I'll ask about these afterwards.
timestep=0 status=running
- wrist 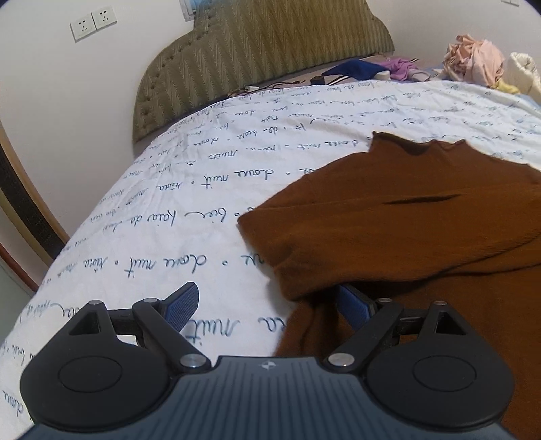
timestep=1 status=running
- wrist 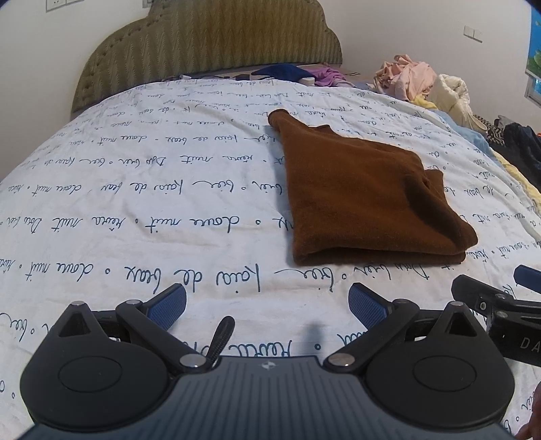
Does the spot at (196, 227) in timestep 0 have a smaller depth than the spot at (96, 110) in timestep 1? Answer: Yes.
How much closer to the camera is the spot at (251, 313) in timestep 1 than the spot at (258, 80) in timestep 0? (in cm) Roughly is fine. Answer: 85
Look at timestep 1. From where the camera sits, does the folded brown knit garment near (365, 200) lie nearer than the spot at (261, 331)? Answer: No.
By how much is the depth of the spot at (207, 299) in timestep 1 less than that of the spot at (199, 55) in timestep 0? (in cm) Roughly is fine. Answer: 63
